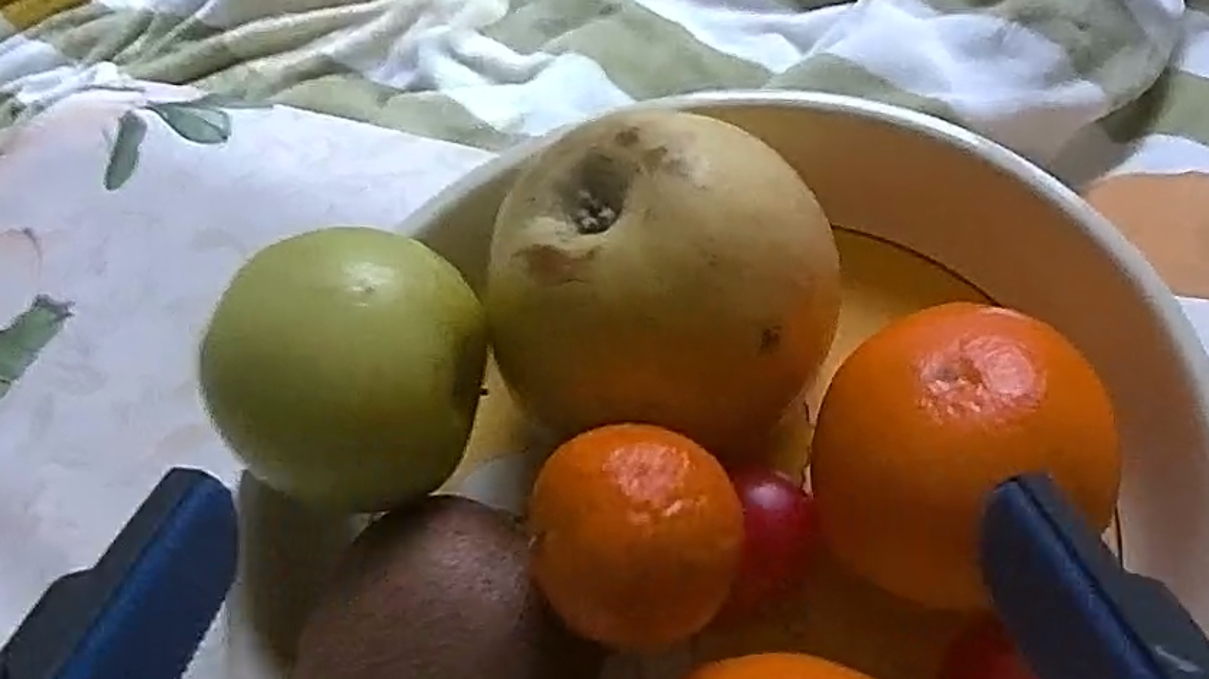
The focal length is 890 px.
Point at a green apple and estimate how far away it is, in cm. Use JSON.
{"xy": [348, 343], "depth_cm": 14.3}
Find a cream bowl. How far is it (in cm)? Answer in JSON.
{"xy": [909, 179], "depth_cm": 19.5}
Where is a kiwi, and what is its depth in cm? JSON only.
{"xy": [436, 662], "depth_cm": 13.4}
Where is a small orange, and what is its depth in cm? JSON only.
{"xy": [965, 395], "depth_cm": 13.8}
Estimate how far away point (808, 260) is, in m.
0.158
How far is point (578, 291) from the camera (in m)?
0.151
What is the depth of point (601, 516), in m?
0.128
